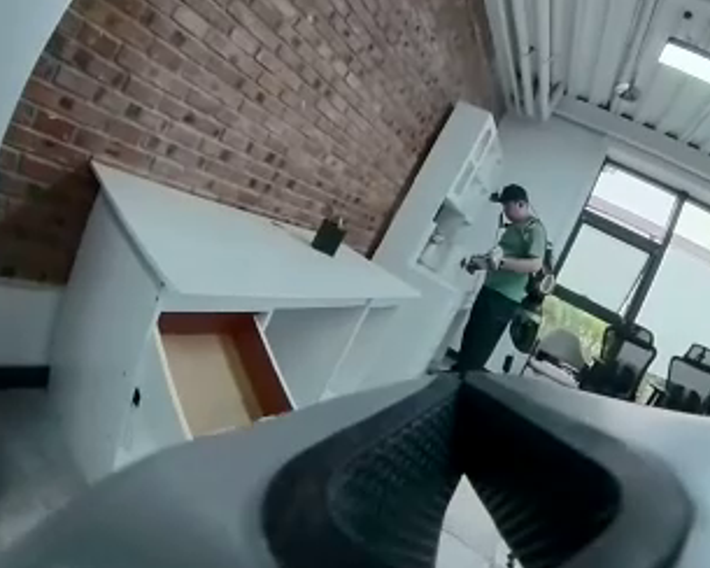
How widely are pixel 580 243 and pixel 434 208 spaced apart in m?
1.910

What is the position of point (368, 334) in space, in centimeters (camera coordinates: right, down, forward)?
(6.3, 24.1, 172.2)

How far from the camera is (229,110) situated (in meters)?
1.093

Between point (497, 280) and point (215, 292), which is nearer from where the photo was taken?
point (215, 292)

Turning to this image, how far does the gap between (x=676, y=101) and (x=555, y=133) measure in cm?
121.5

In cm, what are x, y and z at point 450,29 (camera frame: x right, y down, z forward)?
(48.7, -147.1, 162.4)

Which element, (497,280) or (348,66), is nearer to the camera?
(348,66)

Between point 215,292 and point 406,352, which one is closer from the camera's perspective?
point 215,292

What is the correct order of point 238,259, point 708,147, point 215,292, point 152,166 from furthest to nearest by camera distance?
point 708,147 → point 152,166 → point 238,259 → point 215,292

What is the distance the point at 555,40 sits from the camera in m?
2.020

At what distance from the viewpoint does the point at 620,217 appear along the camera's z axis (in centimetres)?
273.8

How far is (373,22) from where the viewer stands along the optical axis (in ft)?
4.095

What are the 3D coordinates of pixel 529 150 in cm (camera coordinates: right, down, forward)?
(167.3, -128.3, 292.6)

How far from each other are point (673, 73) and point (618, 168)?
1.334 m

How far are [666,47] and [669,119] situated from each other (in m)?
1.414

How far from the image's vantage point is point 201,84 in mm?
968

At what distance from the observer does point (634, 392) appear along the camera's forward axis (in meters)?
2.364

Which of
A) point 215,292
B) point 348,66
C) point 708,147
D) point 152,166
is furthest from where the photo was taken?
point 708,147

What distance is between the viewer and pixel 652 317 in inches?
102.24

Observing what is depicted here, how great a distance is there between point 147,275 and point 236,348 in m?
0.352

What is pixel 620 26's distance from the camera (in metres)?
1.473

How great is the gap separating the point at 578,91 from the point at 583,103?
0.425ft

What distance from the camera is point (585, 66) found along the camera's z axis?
2.089 m
